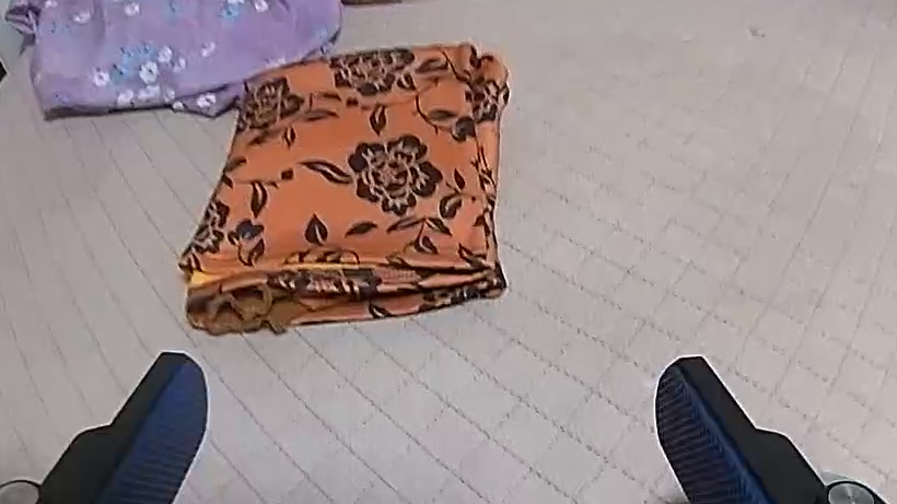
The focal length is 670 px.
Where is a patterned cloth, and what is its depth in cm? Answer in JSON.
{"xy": [353, 199], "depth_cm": 50.5}
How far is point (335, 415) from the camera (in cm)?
42.3
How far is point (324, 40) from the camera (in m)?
0.785
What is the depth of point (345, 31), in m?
0.816
